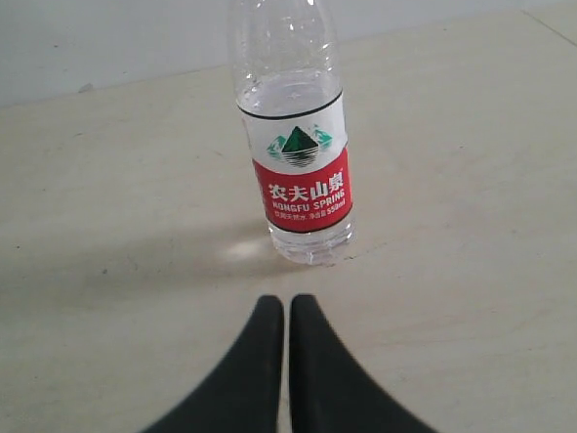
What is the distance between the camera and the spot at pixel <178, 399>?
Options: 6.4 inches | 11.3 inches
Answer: 11.3 inches
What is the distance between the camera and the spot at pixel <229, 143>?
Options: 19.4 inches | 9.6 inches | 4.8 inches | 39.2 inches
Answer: 19.4 inches
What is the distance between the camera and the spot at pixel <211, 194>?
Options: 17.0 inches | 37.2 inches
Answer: 17.0 inches
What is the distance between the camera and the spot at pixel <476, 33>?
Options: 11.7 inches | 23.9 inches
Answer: 23.9 inches
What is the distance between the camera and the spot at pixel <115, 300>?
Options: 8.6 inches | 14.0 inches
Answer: 14.0 inches
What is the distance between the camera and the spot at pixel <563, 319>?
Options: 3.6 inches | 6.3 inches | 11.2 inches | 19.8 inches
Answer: 11.2 inches
